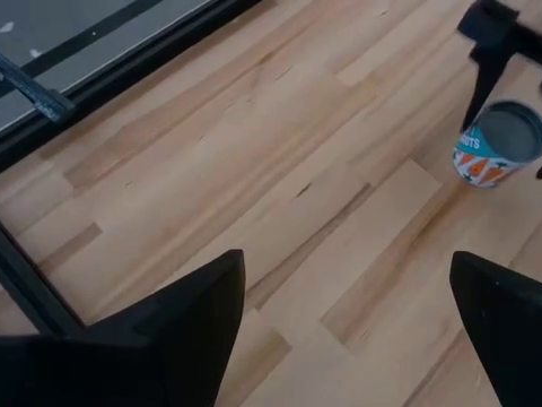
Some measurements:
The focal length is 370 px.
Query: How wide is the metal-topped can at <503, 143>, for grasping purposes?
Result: 6.0cm
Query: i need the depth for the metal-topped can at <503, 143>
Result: 32.1cm
